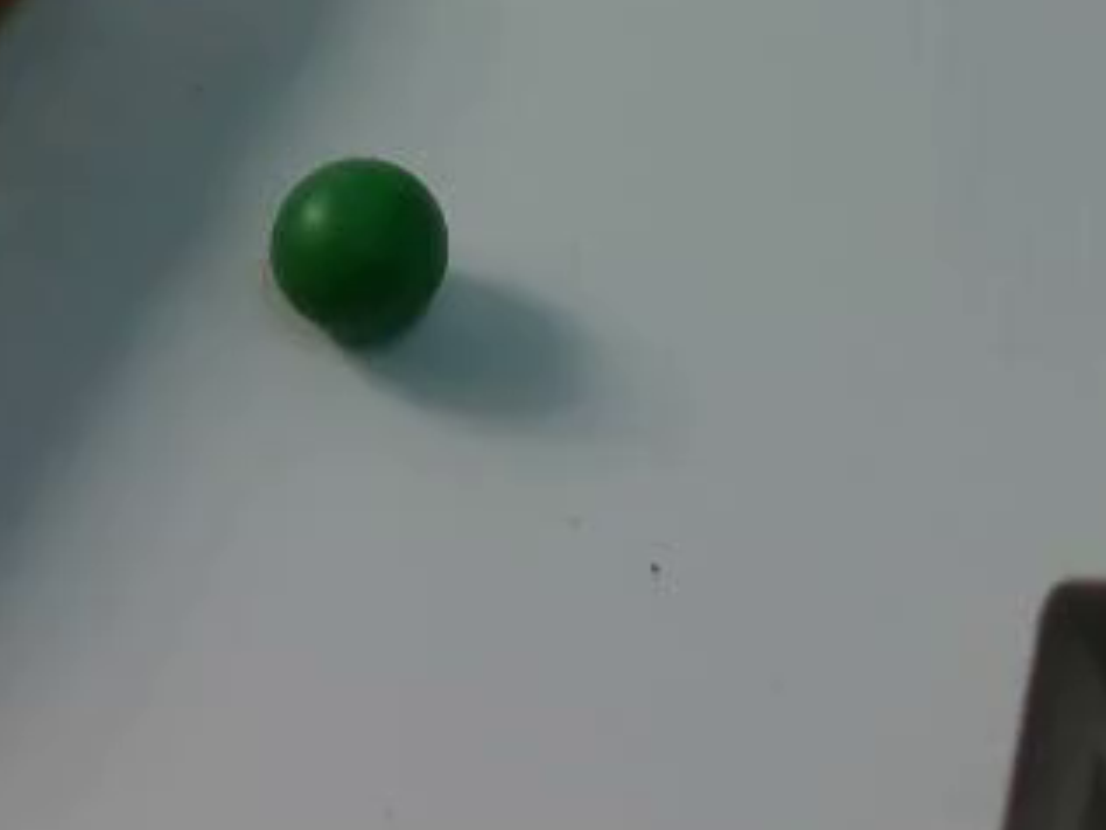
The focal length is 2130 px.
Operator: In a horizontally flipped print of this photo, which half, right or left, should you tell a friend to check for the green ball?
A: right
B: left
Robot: A
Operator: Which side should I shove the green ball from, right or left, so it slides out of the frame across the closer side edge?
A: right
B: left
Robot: A
